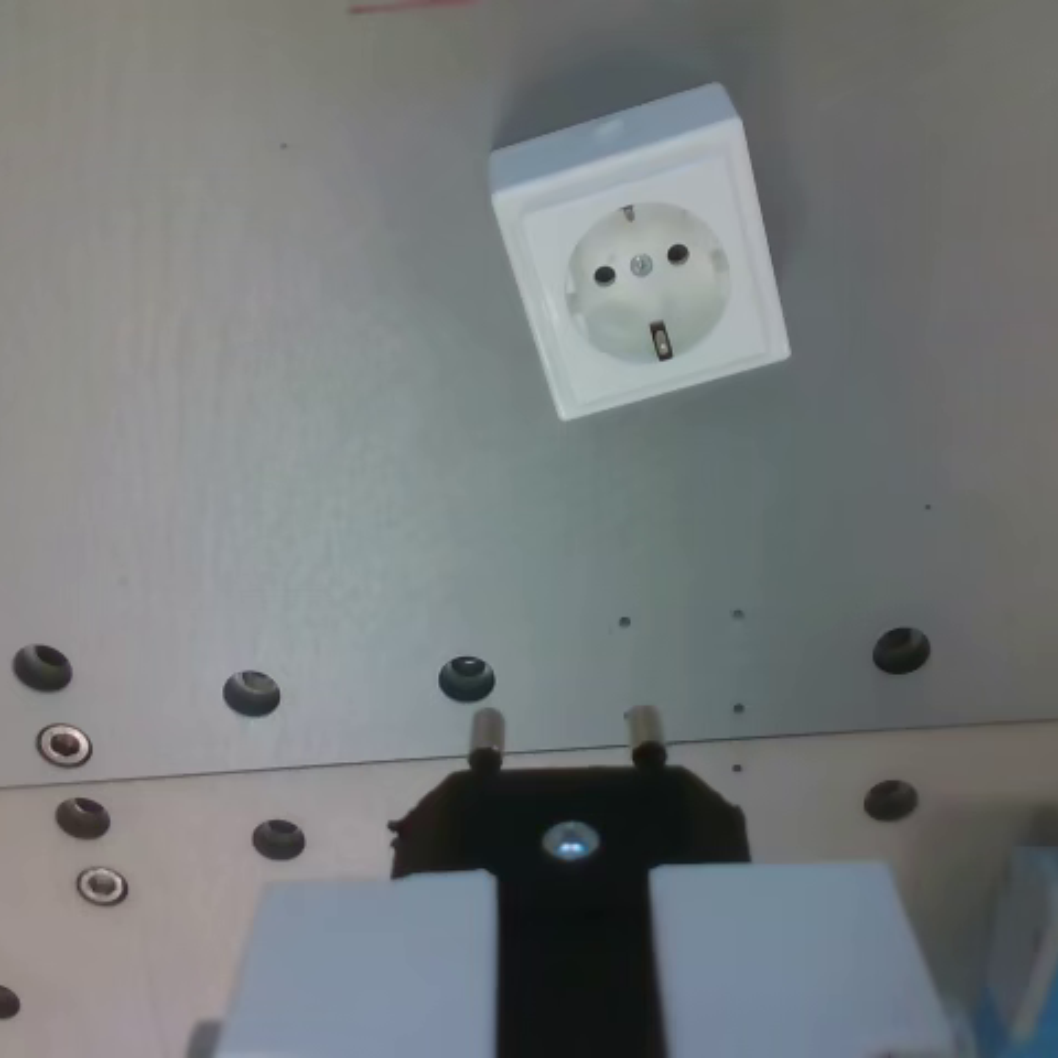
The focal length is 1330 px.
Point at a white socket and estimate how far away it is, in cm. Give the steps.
Location: (627, 210)
Edges: (605, 119), (681, 387)
Size in the image = sqrt((681 - 605)**2 + (387 - 119)**2) = 279 px
Real size ~ 7.1 cm
Distance = focal length * real size / size in the image = 1330 * 7.1 / 279 = 33.8 cm
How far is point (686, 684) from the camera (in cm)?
43.7
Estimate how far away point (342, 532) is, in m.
0.41
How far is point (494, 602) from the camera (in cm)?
42.2
